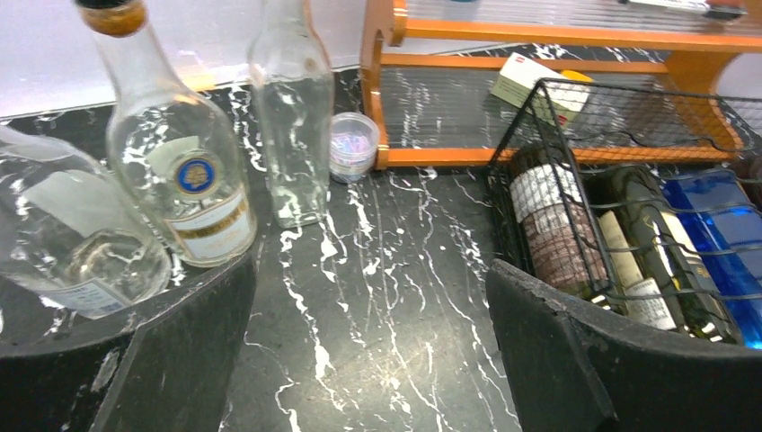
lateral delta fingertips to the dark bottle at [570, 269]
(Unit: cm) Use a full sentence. The TCP must translate sideways to align with the dark bottle at [570, 269], by 17.4 cm to the right.
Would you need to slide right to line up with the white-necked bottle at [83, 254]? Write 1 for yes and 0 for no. 0
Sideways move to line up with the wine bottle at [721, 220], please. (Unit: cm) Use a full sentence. The side offset from the fingertips to the wine bottle at [721, 220] works out to 36.5 cm to the right.
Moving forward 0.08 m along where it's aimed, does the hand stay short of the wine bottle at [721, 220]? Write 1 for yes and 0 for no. 1
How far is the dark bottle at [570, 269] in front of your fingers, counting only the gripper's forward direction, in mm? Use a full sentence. To be level with the dark bottle at [570, 269], the gripper must still advance 101 mm.
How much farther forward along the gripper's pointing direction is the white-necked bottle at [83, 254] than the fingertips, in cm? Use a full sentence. Along the gripper's pointing direction, the white-necked bottle at [83, 254] lies ahead of the fingertips by 6.2 cm.
